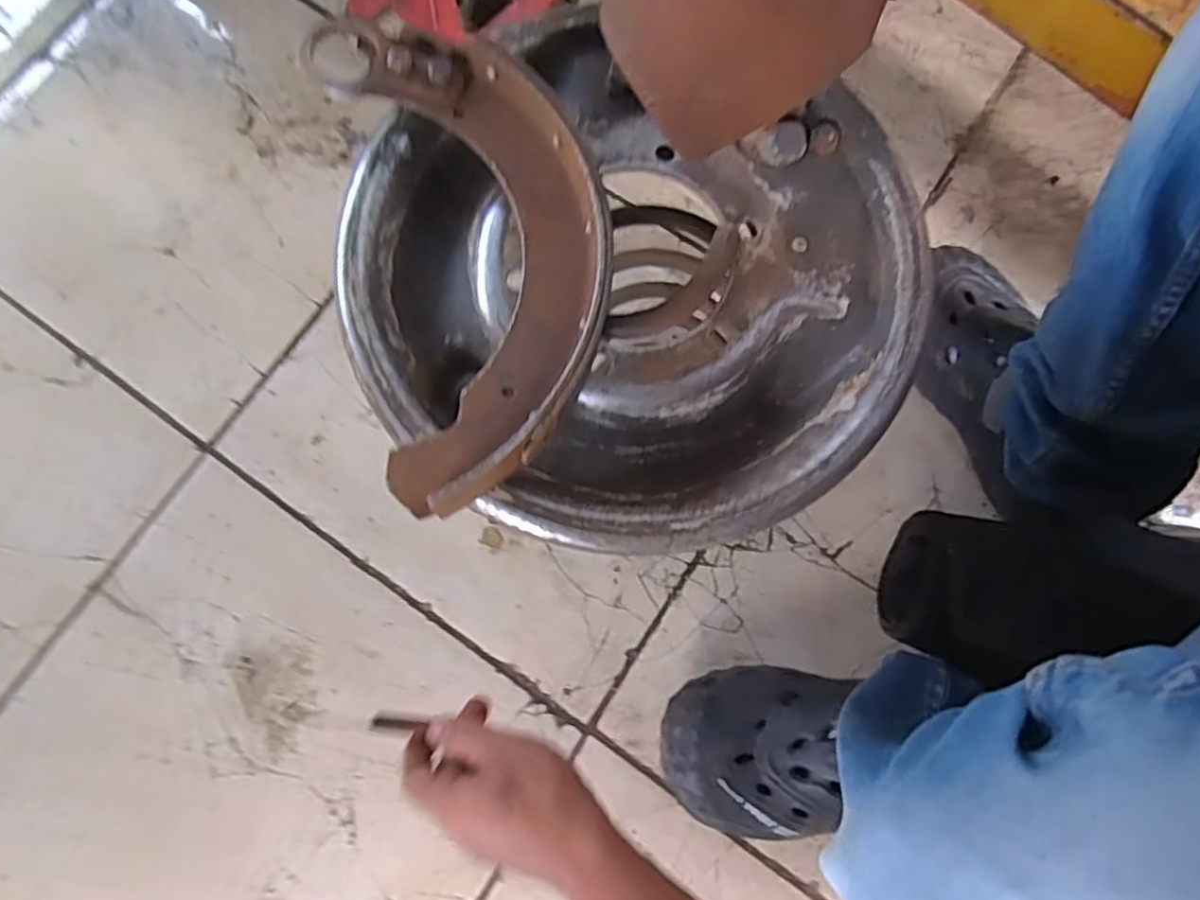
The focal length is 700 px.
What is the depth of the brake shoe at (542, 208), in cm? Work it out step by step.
Edge pixels: (350, 15), (448, 517)
Physical size across the line of sight ≈ 22.0 cm
Size in pixels = sqrt((448 - 350)^2 + (517 - 15)^2) = 511 px
Depth = focal length * physical size / size in pixels = 700 * 22.0 / 511 = 30.1 cm
